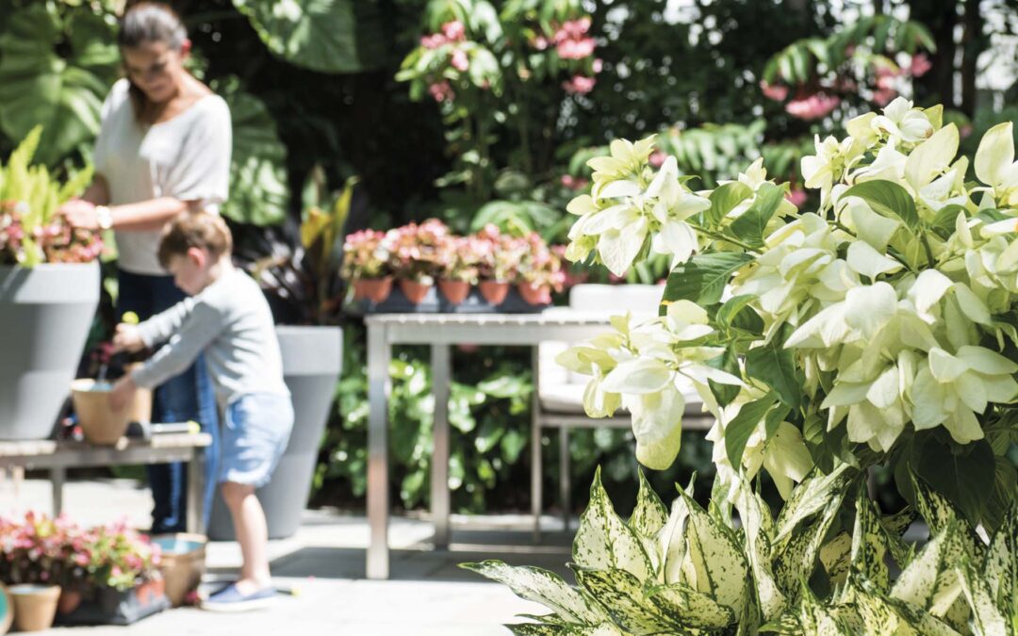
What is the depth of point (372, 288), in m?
3.822
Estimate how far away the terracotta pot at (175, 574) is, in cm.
336.5
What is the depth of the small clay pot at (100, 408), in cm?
327.3
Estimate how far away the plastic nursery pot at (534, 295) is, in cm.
379.9
